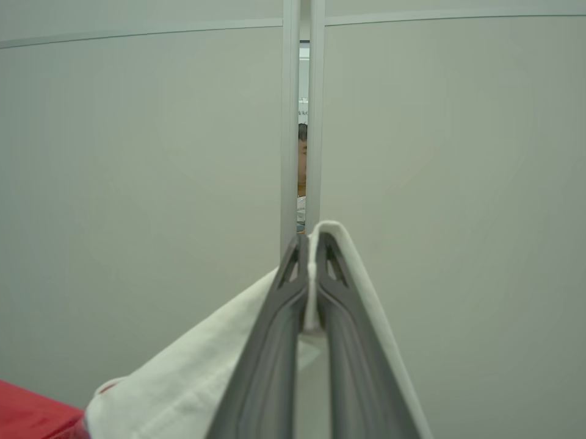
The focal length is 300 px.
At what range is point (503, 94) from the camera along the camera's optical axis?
0.513 meters

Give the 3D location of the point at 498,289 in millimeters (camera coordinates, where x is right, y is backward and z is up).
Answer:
(442, -627, -151)

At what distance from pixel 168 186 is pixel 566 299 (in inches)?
36.23

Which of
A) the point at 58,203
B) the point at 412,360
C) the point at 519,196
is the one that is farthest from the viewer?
the point at 58,203

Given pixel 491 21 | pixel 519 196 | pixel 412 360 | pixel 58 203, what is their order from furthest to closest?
pixel 58 203, pixel 412 360, pixel 519 196, pixel 491 21

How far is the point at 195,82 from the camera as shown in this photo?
0.619 m

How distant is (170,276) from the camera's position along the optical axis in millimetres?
728

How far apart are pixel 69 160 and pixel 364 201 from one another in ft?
2.321

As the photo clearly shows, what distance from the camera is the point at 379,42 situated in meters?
0.531

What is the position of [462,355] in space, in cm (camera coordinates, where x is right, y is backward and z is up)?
(37.4, -64.5, -30.2)

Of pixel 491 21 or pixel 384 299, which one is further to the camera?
pixel 384 299

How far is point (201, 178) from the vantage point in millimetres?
691

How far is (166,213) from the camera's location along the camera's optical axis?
720mm

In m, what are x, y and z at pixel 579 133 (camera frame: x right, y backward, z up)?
(0.521, -0.511, 0.157)

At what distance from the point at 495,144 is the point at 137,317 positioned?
87.0cm

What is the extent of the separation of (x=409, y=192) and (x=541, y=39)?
1.120ft

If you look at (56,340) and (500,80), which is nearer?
(500,80)

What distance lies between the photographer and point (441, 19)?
1.670 ft

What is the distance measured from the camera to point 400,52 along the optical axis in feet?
1.732

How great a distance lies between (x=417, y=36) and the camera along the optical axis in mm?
521

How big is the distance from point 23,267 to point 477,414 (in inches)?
45.50

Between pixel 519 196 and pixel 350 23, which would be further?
pixel 519 196

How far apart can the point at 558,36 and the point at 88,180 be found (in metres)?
1.009
